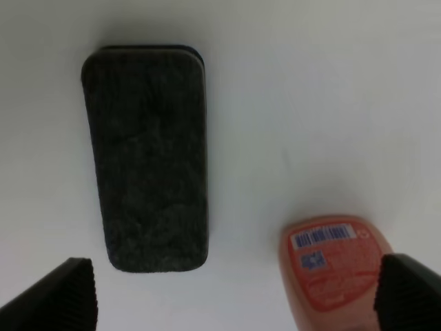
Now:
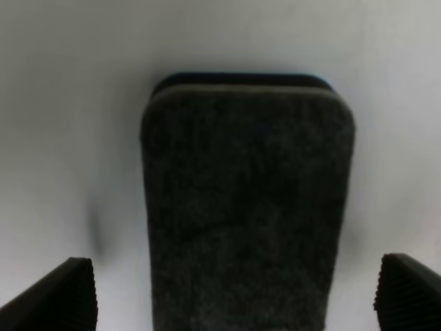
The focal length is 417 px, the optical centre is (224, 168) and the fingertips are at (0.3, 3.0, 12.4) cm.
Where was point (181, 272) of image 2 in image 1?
[113, 165]
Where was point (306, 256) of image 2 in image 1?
[186, 153]
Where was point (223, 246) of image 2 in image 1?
[137, 148]
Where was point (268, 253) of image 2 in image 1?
[163, 151]
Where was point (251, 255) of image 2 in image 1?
[154, 153]
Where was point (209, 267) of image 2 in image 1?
[130, 162]
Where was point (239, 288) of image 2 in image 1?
[150, 176]
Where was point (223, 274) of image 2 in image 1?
[139, 167]
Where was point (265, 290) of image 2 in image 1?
[165, 178]
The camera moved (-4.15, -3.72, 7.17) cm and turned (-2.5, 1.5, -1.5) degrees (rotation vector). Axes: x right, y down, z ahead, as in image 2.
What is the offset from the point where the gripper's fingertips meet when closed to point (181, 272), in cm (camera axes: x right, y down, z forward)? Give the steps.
In image 1: (113, 165)
Lens distortion: small
With the camera's turn undone = (113, 165) rotated by (2.5, -1.5, 1.5) degrees = (101, 144)
Shift in y = 144 − 272 = -128 px
Pixels from centre = 144 − 168 = -24 px
Depth = (focal length × move down − pixels from centre × move ahead) ÷ shift = (417 × (-3.72) − (-24) × 7.17) ÷ (-128) = (-1551.24 − (-172.08)) ÷ (-128) = -1379.16 ÷ (-128) = 10.8 cm
Right of the camera = (x − centre x) × depth ÷ focal length = (181 − 224) × 10.8 ÷ 417 = -1.1 cm
Down from the camera = (y − centre y) × depth ÷ focal length = (272 − 168) × 10.8 ÷ 417 = 2.7 cm
From the fingertips = (right, down, depth) − fingertips = (-1.1, 2.7, 10.8) − (0.3, 3.0, 12.4) = (-1.4, -0.3, -1.6) cm
Between the fingers? yes
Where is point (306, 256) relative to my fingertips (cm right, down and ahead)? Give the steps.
In image 1: (186, 153)
Lens distortion: small
With the camera's turn undone = (186, 153) rotated by (2.5, -1.5, 1.5) degrees = (175, 134)
Shift in x = 175 − 306 = -131 px
Pixels from centre = 175 − 224 = -49 px
Depth = (focal length × move right − pixels from centre × move ahead) ÷ shift = (417 × (-4.15) − (-49) × 7.17) ÷ (-131) = (-1730.55 − (-351.33)) ÷ (-131) = -1379.22 ÷ (-131) = 10.5 cm
Right of the camera = (x − centre x) × depth ÷ focal length = (306 − 224) × 10.5 ÷ 417 = 2.1 cm
Down from the camera = (y − centre y) × depth ÷ focal length = (256 − 168) × 10.5 ÷ 417 = 2.2 cm
From the fingertips = (right, down, depth) − fingertips = (2.1, 2.2, 10.5) − (0.3, 3.0, 12.4) = (1.8, -0.8, -1.9) cm
Between the fingers? maybe
